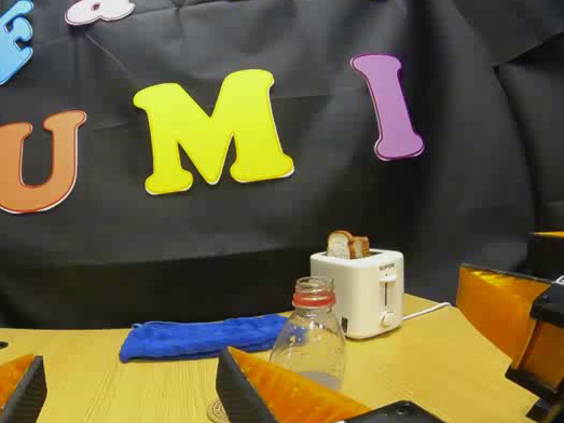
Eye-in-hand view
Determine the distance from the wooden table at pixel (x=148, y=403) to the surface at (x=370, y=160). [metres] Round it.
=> 0.71 m
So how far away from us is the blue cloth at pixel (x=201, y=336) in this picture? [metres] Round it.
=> 0.59 m
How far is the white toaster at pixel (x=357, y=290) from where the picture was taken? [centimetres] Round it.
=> 57 cm
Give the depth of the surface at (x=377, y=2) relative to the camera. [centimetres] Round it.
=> 88 cm
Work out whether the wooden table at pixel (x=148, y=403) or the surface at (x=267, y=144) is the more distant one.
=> the surface at (x=267, y=144)
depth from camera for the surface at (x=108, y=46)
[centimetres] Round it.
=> 76 cm
